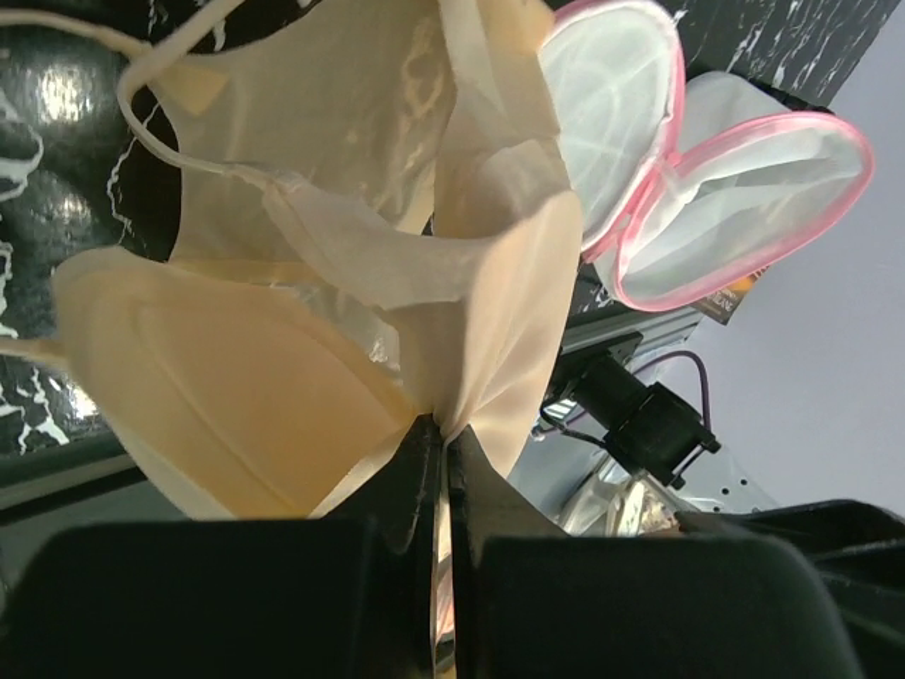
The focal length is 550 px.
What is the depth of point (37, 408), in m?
0.225
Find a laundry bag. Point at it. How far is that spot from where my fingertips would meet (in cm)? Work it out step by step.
Where the fingertips would meet: at (447, 416), depth ≈ 14.9 cm
Laundry bag: at (781, 187), depth ≈ 41.7 cm
Ahead = object depth - fingertip depth = 41.7 - 14.9 = 26.8 cm
Right of the fingertips ≈ 25.1 cm
Down from the fingertips ≈ -13.9 cm
Straight-line distance = sqrt(ahead^2 + right^2 + down^2) = sqrt(26.8^2 + 25.1^2 + (-13.9)^2) = 39.3 cm
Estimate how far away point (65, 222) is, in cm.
18.7
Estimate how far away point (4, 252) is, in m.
0.181
